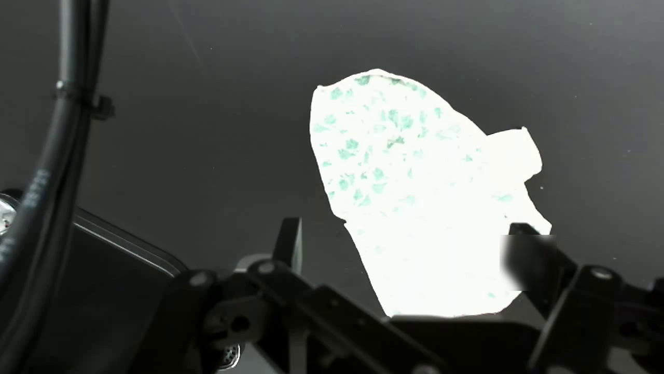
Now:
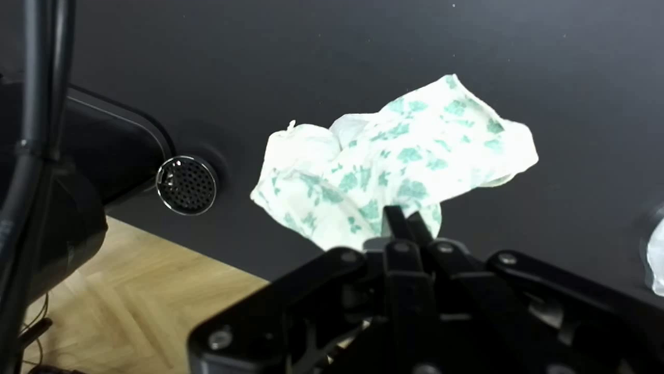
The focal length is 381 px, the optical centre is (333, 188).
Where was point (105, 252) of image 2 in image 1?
hidden
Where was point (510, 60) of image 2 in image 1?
[616, 260]
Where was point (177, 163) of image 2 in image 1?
hidden
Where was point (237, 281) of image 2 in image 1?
hidden
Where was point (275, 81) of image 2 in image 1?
[312, 244]
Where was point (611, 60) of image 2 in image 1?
out of view
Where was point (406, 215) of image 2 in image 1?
moved
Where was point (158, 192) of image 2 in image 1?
hidden
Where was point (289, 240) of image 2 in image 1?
out of view
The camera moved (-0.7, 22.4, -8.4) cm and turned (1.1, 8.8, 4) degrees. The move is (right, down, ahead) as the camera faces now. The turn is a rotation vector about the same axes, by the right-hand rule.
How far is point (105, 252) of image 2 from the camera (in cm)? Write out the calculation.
Match in image 1: hidden, so can't triangulate
Estimated depth ≈ 154.1 cm
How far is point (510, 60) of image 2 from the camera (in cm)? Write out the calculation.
Match in image 1: (616, 260)
Lens distortion: small
Corrected for the turn = (616, 260) rotated by (-1.1, -8.8, -4) degrees = (539, 244)
Shift in y = 244 - 60 = 184 px
Pixels from centre = 244 - 188 = 56 px
Depth = (focal length × move down - pixels from centre × move ahead) / shift = (381 × 22.4 - 56 × (-8.4)) / 184 = (8534.4 - (-470.4)) / 184 = 9004.8 / 184 = 48.9 cm
